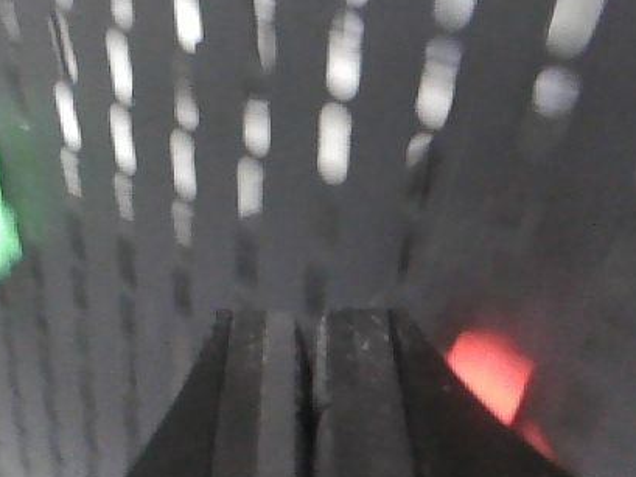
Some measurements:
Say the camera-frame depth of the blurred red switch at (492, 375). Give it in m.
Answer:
0.146 meters
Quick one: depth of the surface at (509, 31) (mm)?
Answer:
114 millimeters
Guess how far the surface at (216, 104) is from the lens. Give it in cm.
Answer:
15.0 centimeters
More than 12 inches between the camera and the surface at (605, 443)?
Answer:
no
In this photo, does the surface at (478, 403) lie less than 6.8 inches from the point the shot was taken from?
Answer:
yes
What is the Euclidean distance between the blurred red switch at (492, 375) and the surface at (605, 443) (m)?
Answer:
0.022 meters
